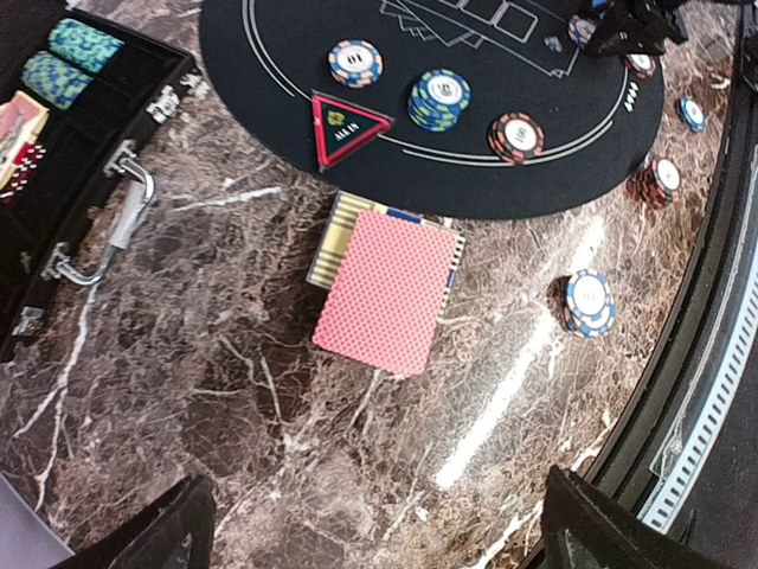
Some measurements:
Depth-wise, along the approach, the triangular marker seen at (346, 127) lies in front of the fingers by 25 cm.
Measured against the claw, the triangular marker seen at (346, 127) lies left.
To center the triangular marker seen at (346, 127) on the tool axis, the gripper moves 2 cm left and 8 cm up.
